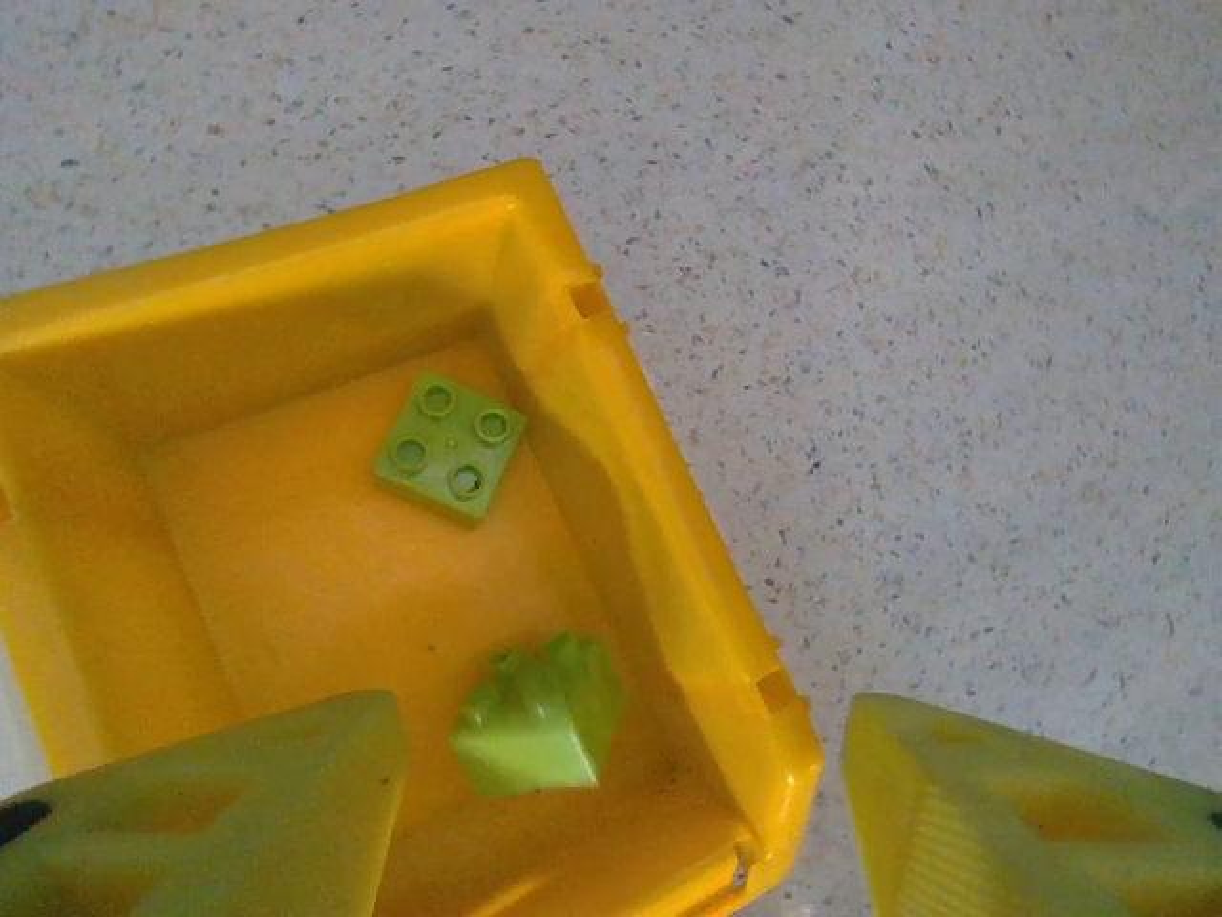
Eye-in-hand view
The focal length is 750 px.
distance from the green brick seen at [451, 440] to the yellow bin seen at [214, 568] is roughly 7 cm
Measured across, the green brick seen at [451, 440] comes to 3 cm.
The distance between the lens and the green brick seen at [451, 440] is 20 cm.
As far as I can tell, the yellow bin is 19 cm from the camera.
